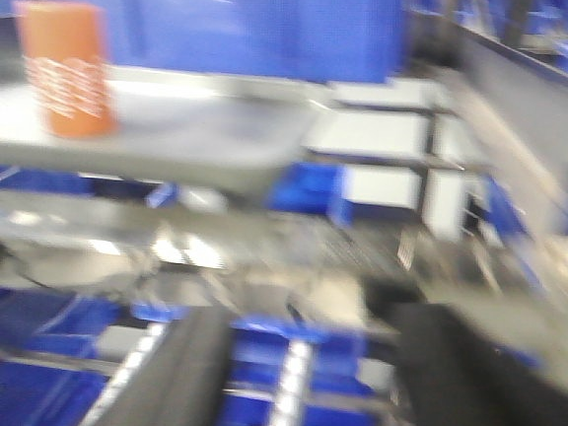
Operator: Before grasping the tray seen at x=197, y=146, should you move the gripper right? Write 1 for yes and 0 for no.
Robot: 0
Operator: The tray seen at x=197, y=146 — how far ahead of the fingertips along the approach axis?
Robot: 21.9 centimeters forward.
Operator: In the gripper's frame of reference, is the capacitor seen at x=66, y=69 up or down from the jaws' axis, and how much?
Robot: 4.2 centimeters up.
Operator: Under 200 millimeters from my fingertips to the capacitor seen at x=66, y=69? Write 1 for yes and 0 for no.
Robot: 0
